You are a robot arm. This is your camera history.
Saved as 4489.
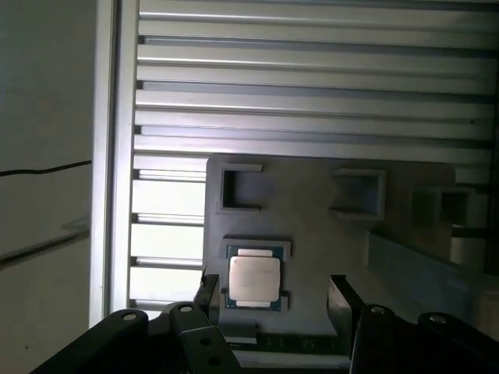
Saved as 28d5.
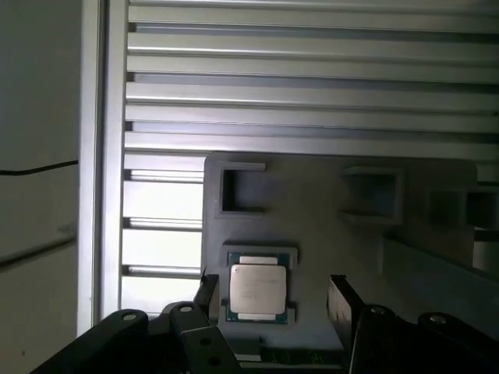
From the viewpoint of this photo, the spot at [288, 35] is twenty-five centimetres away.
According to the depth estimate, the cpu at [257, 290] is twenty-three centimetres from the camera.
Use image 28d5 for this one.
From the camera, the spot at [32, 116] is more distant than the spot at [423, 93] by eighty-three centimetres.
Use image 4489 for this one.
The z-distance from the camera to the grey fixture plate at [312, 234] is twenty-seven centimetres.
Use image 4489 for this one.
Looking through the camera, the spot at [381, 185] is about twenty-three centimetres away.
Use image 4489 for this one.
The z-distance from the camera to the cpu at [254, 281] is twenty-six centimetres.
